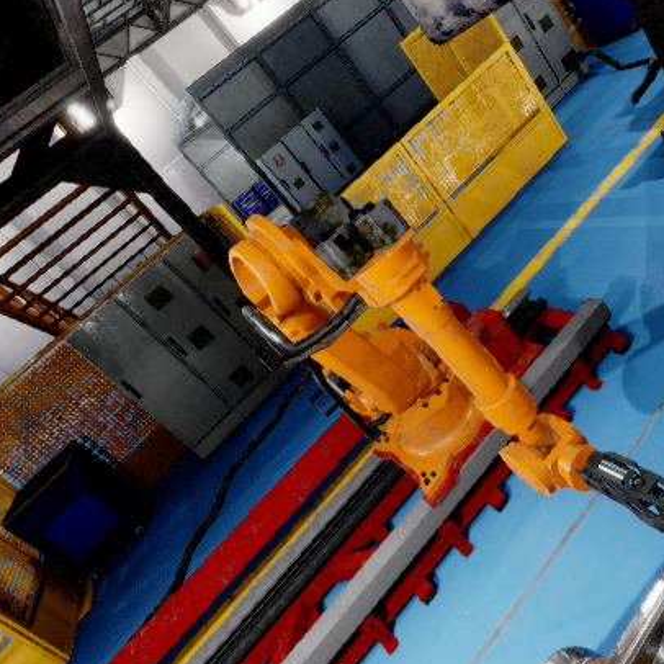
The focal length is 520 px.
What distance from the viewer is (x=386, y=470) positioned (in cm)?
377

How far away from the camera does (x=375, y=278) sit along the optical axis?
5.67ft

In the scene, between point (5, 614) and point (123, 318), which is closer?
point (5, 614)

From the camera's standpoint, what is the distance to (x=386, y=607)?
3165 millimetres

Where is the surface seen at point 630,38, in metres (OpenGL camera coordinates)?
(4.88, 4.80, -7.69)

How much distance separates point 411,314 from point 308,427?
3990 mm

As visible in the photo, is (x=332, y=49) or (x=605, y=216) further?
(x=332, y=49)

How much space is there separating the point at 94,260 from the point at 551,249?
20.5m

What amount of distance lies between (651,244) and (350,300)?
3185 millimetres

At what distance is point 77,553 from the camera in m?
6.33

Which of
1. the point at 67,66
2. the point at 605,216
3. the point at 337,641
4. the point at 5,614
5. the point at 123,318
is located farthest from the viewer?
the point at 123,318

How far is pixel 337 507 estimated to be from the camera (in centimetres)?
364

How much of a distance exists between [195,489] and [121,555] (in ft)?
3.60

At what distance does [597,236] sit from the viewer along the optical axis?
444cm

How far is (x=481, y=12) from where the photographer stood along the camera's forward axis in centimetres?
223

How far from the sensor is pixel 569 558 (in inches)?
105

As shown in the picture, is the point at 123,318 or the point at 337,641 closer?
the point at 337,641

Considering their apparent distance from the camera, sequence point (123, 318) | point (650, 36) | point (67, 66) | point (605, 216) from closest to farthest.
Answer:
point (650, 36) → point (67, 66) → point (605, 216) → point (123, 318)

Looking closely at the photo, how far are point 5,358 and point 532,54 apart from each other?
842 inches

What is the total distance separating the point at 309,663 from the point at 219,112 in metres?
12.8

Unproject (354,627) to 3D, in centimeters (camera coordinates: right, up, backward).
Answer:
(14, -156, -298)

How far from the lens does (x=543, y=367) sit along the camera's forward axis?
317 centimetres

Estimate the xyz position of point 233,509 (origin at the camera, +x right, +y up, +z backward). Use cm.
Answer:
(-94, -172, -550)
